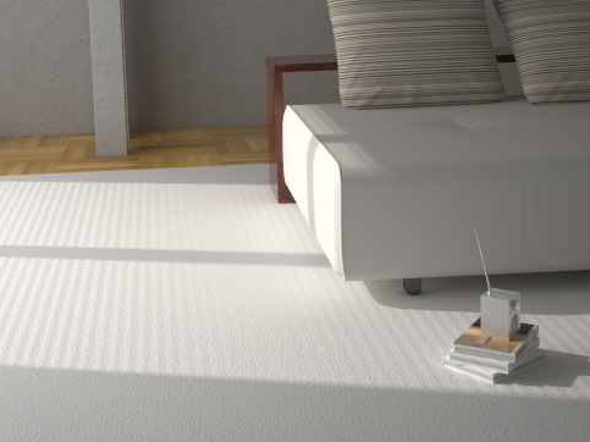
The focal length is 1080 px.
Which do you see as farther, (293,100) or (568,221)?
(293,100)

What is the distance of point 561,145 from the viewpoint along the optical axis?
4.23 metres

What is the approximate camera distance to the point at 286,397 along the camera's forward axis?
10.8 feet

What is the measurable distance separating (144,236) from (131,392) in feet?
5.79

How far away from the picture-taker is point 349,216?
3.98m

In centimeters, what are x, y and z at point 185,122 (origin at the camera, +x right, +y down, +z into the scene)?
(-80, -71, 783)

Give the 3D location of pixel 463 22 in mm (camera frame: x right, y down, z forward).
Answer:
(820, -967, 5299)

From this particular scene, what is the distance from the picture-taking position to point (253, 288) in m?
4.27

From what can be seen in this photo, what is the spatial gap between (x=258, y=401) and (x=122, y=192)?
2.83 m

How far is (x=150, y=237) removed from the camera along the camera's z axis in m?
5.00

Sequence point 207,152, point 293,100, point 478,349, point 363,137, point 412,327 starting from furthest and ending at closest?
1. point 293,100
2. point 207,152
3. point 363,137
4. point 412,327
5. point 478,349

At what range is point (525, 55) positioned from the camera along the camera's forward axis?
17.3 ft

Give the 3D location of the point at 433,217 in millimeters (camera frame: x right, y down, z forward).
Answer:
(495, -16, 4021)

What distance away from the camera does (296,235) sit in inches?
197

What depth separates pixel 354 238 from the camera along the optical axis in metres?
4.00

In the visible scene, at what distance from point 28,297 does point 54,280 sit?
220mm

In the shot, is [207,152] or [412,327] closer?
[412,327]

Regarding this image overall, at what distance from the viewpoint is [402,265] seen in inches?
160

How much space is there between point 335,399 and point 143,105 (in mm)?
4827

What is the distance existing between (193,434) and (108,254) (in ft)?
5.96

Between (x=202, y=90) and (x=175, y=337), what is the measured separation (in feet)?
13.9

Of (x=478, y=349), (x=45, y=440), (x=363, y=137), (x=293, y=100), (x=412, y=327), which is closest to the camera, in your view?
(x=45, y=440)

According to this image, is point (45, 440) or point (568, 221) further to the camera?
point (568, 221)
